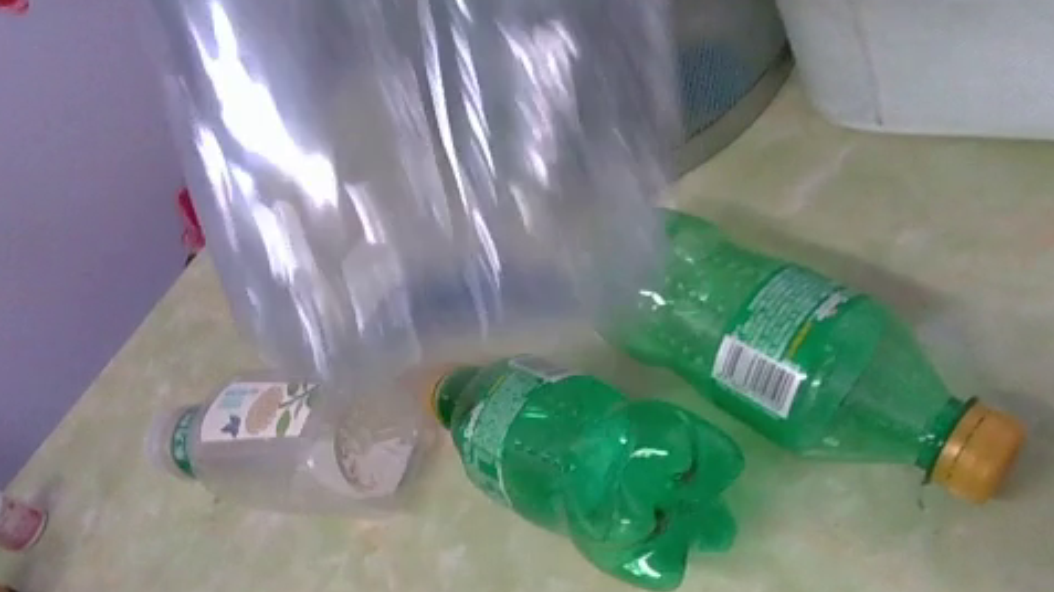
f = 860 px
<question>If a sheet were pulled sideways across the picture so it covered the orange-capped green plastic bottle located at x=626, y=476 before the orange cap located at x=979, y=453, which side would it come from, left or right?</question>
<answer>left</answer>
<question>If the orange cap located at x=979, y=453 got shoved away from the orange-capped green plastic bottle located at x=626, y=476, would it move to the right from the camera's view?</question>
<answer>yes</answer>
